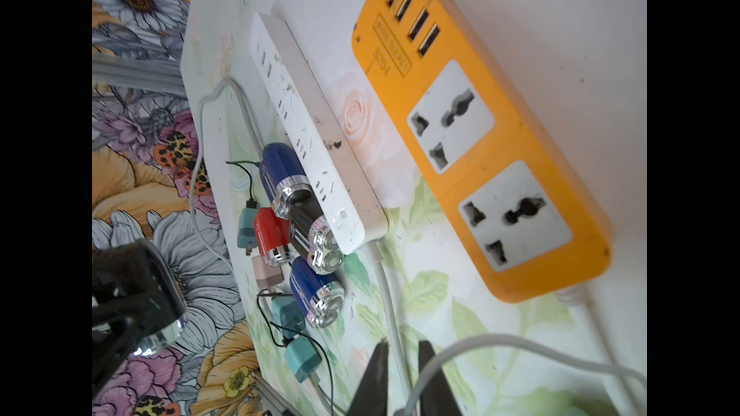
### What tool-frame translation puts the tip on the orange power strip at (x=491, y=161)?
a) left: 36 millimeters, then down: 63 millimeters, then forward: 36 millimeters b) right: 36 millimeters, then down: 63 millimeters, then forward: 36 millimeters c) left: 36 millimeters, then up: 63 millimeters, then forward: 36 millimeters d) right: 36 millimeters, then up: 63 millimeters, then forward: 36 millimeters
d

